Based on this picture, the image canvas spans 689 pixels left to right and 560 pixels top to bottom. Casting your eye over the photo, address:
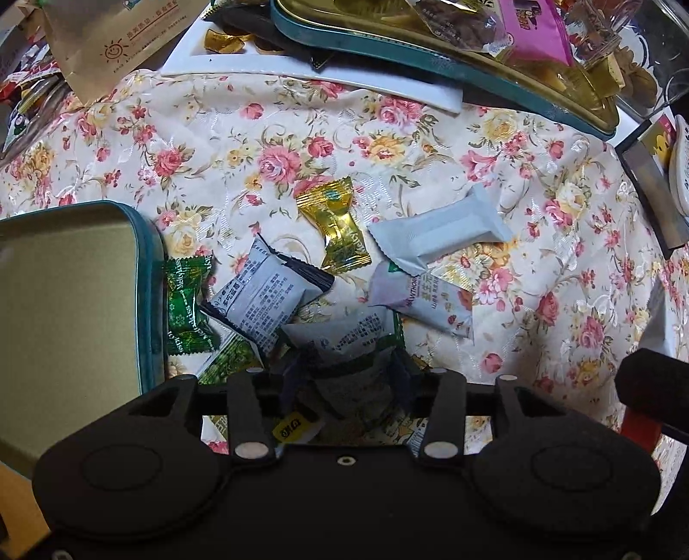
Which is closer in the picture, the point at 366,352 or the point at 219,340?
the point at 366,352

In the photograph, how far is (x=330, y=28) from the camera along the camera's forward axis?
0.145 meters

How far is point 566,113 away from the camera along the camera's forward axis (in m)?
0.173

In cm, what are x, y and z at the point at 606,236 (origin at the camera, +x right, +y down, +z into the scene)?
(20.1, -3.4, 18.8)

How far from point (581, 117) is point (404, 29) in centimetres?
15.2

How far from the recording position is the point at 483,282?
7.31 inches

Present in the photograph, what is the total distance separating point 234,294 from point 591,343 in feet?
0.801

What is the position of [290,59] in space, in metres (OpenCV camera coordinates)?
(-0.040, -0.151, 0.179)

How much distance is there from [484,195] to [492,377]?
0.113m

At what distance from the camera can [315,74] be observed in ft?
0.583

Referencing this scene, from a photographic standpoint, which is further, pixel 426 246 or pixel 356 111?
pixel 356 111

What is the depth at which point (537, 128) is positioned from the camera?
18.0 centimetres

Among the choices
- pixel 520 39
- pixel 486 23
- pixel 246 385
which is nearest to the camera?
pixel 246 385

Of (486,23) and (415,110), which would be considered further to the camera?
(415,110)

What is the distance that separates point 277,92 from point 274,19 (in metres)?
0.053

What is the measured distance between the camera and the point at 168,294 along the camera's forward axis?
16.2 cm

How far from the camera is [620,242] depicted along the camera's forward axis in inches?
7.34

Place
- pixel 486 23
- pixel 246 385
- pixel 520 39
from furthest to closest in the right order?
1. pixel 520 39
2. pixel 486 23
3. pixel 246 385

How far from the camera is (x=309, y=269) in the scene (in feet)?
0.566

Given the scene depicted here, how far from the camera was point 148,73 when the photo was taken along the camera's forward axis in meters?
0.177

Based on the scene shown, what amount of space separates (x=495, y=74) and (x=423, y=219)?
0.113 meters

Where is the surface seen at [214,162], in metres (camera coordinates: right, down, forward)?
(-0.086, -0.076, 0.185)

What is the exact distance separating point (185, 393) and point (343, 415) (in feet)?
0.341
